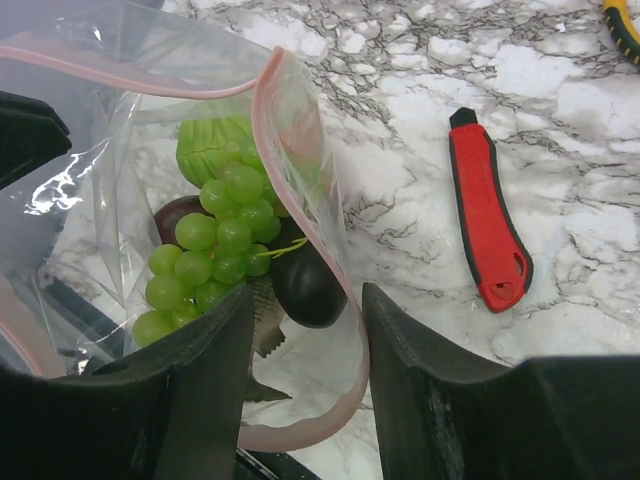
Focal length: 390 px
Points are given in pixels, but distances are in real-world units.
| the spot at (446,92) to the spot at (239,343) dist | 287 mm |
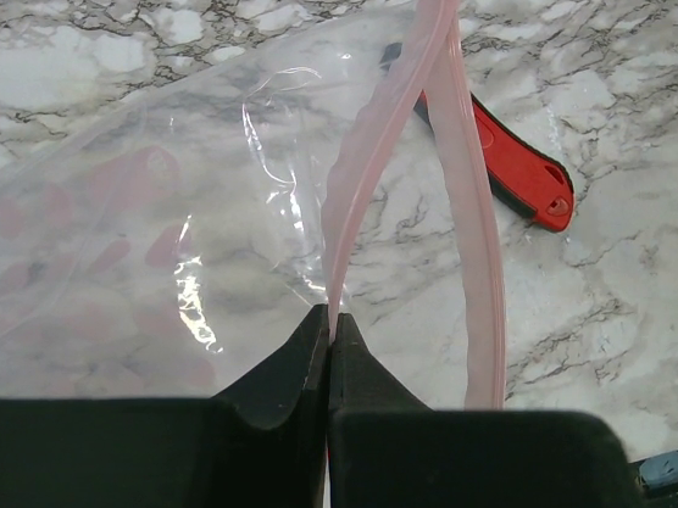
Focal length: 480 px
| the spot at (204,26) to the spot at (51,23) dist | 95 mm |
